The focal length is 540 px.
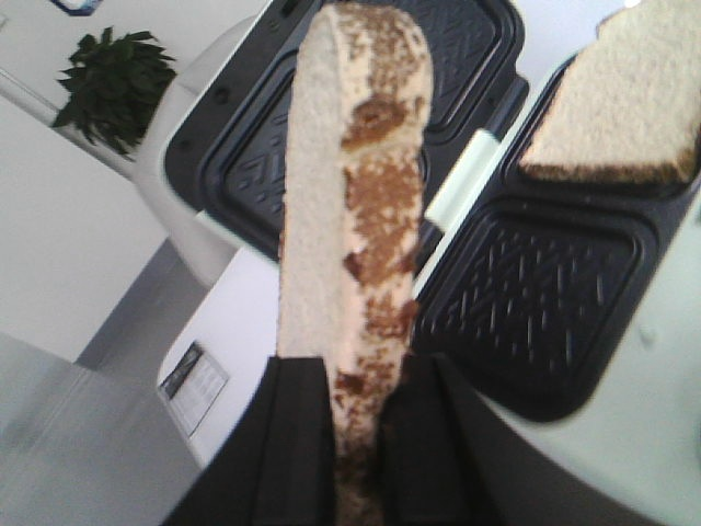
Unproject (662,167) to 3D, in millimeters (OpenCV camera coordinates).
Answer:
(166, -44, 287)

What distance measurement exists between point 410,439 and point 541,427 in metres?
0.20

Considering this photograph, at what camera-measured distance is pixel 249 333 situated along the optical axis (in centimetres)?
62.3

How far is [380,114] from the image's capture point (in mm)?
93

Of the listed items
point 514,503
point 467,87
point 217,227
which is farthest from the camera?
point 467,87

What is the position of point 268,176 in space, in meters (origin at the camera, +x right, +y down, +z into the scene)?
(-0.049, -0.046, 0.339)

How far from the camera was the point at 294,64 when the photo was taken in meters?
0.34

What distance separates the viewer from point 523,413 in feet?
0.90

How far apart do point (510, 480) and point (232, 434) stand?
0.05 m

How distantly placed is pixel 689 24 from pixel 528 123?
10.9cm

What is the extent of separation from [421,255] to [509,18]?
192 millimetres

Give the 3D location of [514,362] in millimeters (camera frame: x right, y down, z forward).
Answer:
(91, 61, 296)

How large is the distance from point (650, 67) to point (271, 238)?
0.25 m

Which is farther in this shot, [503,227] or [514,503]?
[503,227]

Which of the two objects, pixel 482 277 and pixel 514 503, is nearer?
pixel 514 503

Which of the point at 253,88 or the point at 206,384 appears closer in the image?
the point at 253,88

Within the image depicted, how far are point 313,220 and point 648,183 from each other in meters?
0.25

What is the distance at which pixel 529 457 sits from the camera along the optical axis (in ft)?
0.28

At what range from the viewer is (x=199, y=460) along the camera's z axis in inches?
22.04

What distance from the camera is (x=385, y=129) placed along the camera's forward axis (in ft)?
0.31

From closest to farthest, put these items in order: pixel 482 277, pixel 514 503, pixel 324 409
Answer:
pixel 514 503 < pixel 324 409 < pixel 482 277

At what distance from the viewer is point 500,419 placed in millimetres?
97

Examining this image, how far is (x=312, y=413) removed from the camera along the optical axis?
0.10 meters
